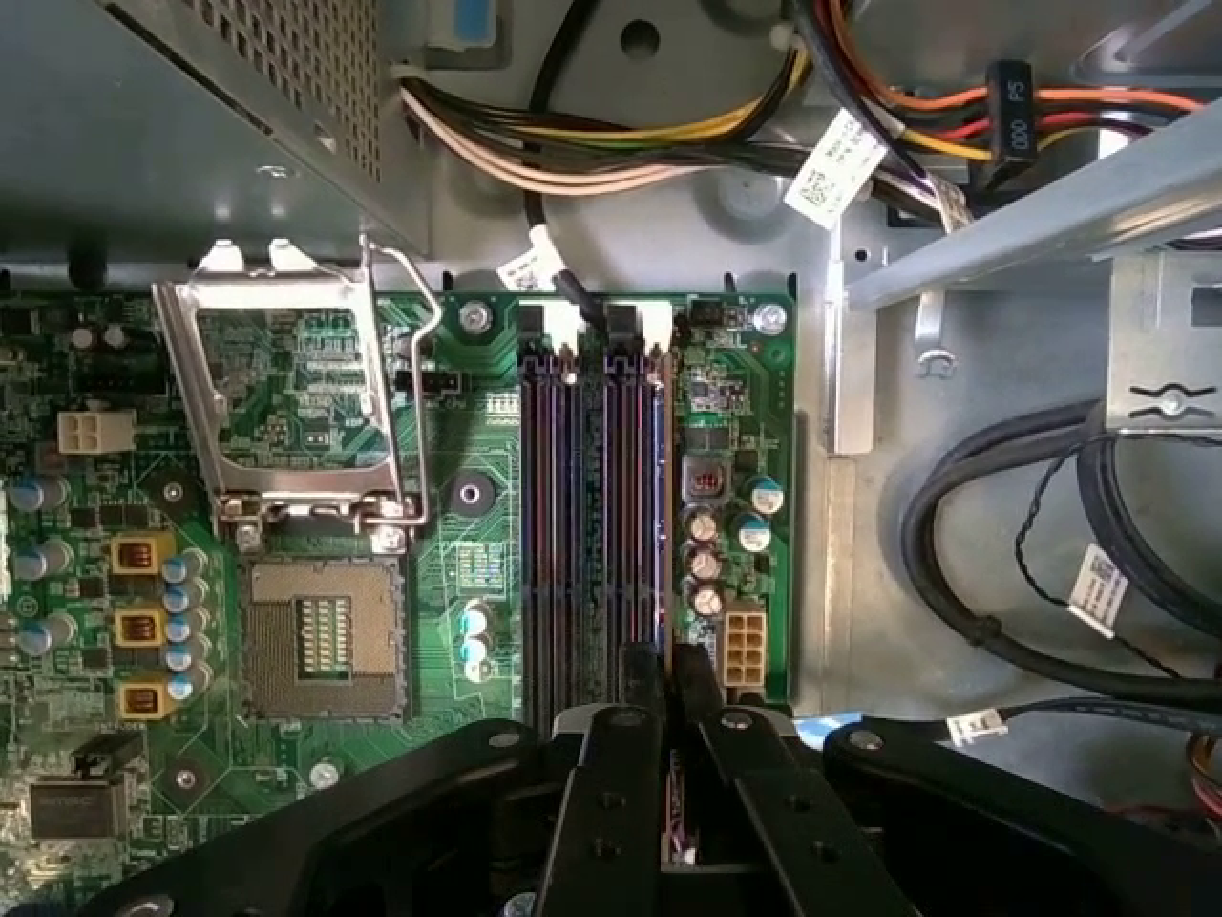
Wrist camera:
(1) To grab the small white power connector @ 741,650 from the side while staying clear of the open CPU socket @ 321,640, approach from its right or left side, camera's view?
Solution: right
(2) If this photo were flipped top to bottom, would the small white power connector @ 741,650 appear to the left or right of the open CPU socket @ 321,640?
Solution: right
